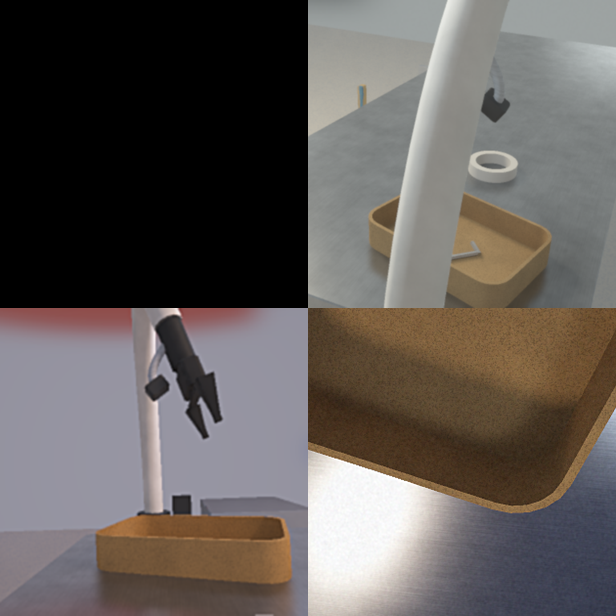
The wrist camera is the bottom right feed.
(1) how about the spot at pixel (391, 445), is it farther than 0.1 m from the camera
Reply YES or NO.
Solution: YES
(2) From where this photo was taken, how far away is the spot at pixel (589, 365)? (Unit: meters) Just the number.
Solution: 0.262
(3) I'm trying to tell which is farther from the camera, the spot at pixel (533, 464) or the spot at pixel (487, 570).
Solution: spot at pixel (487, 570)
